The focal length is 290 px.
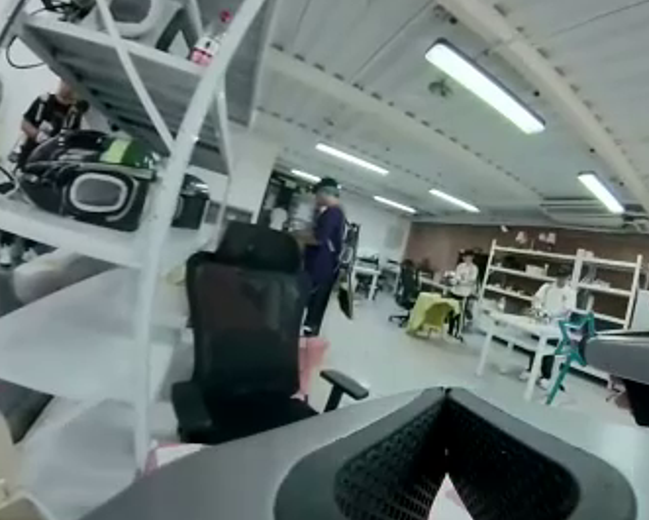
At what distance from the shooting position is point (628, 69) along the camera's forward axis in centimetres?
106.3

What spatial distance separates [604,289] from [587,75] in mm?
3056

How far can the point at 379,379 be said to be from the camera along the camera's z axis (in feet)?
8.56

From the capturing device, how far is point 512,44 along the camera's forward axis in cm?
138.6

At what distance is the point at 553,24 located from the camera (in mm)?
1165

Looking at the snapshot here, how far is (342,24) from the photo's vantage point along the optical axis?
212.4cm

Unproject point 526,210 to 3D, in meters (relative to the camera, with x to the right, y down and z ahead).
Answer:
(3.286, -0.823, 4.086)

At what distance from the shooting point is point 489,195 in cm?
425.4

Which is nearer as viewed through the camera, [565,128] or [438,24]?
[438,24]

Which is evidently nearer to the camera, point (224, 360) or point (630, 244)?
point (224, 360)

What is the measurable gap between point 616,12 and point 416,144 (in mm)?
2978

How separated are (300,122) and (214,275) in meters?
3.99

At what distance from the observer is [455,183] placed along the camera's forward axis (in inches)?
169.97

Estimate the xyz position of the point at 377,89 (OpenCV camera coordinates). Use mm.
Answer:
(466, -1851, 2935)

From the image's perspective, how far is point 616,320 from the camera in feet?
8.25

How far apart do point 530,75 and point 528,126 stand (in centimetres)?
45.4

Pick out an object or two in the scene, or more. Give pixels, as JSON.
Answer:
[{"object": "small teal star", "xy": [573, 328]}]

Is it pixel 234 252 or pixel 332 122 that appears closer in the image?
pixel 234 252
